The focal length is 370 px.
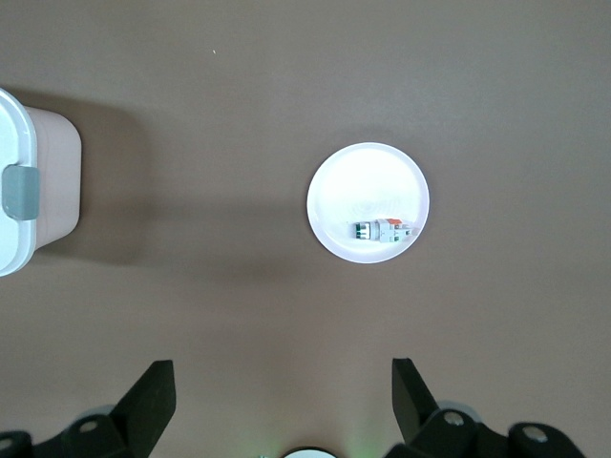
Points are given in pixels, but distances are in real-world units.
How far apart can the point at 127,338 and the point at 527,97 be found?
2.470 ft

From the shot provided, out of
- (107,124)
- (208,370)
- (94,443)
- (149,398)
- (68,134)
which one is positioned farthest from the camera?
(208,370)

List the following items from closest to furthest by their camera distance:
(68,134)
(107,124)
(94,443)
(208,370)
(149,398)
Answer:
1. (94,443)
2. (149,398)
3. (68,134)
4. (107,124)
5. (208,370)

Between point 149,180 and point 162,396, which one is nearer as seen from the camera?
point 162,396

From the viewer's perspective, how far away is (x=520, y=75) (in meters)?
0.533

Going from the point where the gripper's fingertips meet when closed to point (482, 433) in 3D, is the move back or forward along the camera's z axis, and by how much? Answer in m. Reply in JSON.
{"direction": "back", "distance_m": 0.062}

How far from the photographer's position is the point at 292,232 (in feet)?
1.947

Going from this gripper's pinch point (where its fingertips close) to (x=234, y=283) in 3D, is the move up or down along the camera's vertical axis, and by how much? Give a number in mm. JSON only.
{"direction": "down", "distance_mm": 29}

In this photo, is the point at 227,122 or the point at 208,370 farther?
the point at 208,370

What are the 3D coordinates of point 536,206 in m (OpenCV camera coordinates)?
(0.356, -0.037, 0.572)

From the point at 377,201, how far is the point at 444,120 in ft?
0.510

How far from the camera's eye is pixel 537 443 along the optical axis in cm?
9.1

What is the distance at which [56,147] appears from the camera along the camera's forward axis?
502 millimetres

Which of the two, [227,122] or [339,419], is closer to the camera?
[227,122]

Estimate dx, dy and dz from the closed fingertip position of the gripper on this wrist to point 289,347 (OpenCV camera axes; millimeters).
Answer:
(-20, 142, 471)

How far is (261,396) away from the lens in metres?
0.657

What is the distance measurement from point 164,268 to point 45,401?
1.170 ft

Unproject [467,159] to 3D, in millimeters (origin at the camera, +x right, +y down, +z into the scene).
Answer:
(243, -108, 561)

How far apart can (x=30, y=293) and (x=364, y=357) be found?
58.7 cm

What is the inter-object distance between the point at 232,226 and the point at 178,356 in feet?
0.843

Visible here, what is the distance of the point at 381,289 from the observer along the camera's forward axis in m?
0.608

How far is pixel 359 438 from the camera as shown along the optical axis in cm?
66.8

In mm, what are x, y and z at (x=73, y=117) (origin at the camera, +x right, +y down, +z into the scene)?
(-362, -175, 567)

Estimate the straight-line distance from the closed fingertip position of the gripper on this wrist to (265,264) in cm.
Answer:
44.6

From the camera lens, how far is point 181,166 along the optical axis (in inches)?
22.75

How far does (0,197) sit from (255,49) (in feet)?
1.258

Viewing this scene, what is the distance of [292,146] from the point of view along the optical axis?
0.566m
